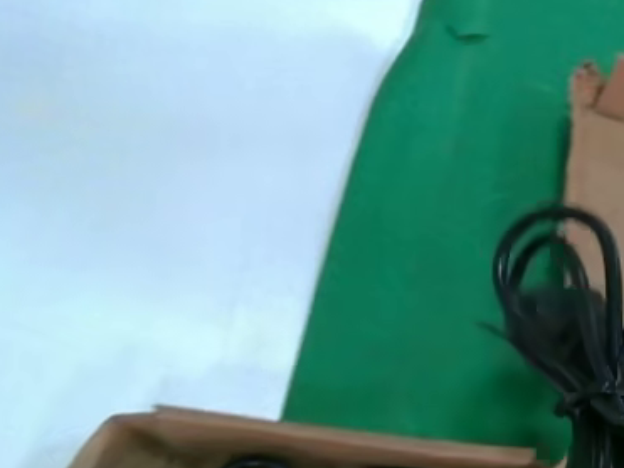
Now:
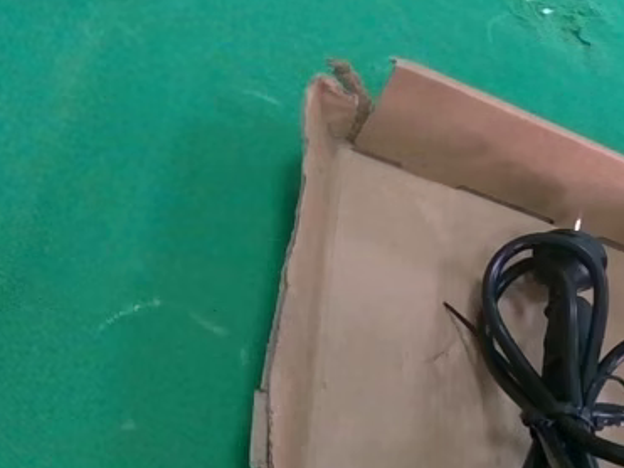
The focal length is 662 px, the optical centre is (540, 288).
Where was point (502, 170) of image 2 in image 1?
out of view
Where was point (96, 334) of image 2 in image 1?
[482, 209]
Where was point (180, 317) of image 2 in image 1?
[516, 203]
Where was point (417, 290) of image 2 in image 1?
out of view
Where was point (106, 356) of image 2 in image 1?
[487, 219]
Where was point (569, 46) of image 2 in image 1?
out of view
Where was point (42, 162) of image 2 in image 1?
[451, 131]
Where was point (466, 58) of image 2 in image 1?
out of view
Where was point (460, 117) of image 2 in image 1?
out of view
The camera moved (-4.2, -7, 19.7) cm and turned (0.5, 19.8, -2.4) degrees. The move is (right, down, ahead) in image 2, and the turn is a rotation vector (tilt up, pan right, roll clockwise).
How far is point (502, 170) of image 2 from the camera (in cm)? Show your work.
In image 1: out of view, so can't triangulate
Depth ≈ 32.6 cm
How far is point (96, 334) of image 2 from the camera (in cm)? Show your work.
In image 1: (482, 209)
Lens distortion: small
Without the rotation = (482, 209) rotated by (-0.5, -19.8, 2.4) degrees = (238, 200)
Disparity in x = 238 - 96 = 142 px
Pixels from centre = 238 - 540 = -302 px
Depth = (focal length · move right - pixels from centre · move ahead) / disparity = (662 · (-4.2) - (-302) · 19.7) / 142 = (-2780.4 - (-5949.4)) / 142 = 3169 / 142 = 22.3 cm
